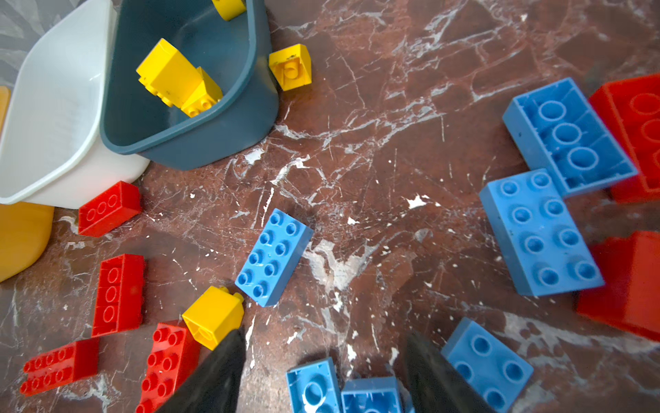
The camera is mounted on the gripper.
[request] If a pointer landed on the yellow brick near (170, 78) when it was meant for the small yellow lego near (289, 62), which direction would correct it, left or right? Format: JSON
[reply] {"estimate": "right"}
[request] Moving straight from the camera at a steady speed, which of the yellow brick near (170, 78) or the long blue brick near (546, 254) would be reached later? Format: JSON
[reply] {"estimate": "the yellow brick"}
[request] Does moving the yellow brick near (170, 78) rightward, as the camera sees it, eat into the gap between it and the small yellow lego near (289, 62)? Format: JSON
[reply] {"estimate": "yes"}
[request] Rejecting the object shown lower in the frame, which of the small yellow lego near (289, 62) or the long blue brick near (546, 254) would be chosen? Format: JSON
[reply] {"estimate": "the small yellow lego"}
